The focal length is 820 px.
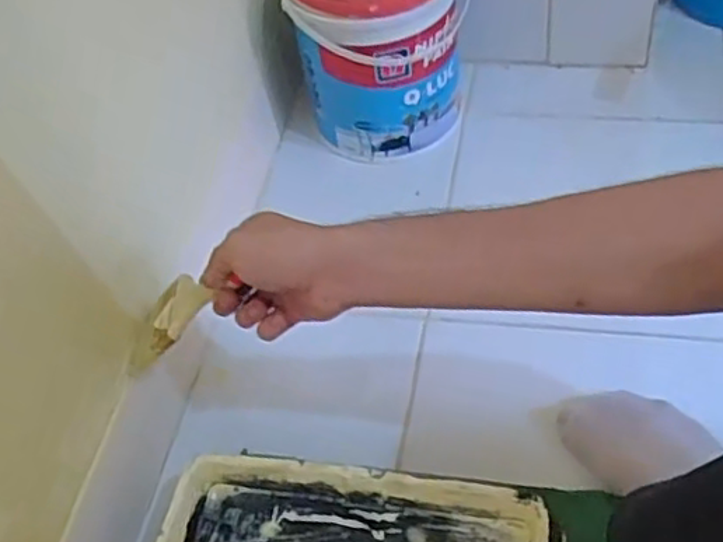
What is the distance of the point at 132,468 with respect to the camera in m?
0.698

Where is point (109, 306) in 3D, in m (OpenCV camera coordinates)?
(-0.184, 0.027, 0.616)

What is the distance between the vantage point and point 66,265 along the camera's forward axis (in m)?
0.573

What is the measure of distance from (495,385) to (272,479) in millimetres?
221

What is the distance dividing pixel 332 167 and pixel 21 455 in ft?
1.767

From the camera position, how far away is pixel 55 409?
1.858 ft

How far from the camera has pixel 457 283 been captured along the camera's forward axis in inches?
19.16

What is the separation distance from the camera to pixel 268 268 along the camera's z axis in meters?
0.513

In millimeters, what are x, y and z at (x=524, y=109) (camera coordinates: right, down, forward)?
(188, -184, 943)

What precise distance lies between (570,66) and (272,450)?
58.0 centimetres

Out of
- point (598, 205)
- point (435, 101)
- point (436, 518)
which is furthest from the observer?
point (435, 101)

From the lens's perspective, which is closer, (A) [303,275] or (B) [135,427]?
(A) [303,275]

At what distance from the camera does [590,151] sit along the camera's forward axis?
94.7 cm

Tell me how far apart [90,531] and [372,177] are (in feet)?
1.674

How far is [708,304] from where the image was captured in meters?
0.441

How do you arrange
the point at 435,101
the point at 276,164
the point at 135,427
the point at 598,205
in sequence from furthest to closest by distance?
1. the point at 276,164
2. the point at 435,101
3. the point at 135,427
4. the point at 598,205

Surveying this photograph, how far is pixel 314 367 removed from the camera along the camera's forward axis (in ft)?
2.512

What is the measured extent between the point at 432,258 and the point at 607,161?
0.541 m

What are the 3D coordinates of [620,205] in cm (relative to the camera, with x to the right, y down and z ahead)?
(14.4, -3.7, 45.0)

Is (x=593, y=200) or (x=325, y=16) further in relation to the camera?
(x=325, y=16)

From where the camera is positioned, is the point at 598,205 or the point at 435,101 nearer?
the point at 598,205

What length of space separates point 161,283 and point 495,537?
352 millimetres

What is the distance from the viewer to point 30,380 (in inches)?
21.25
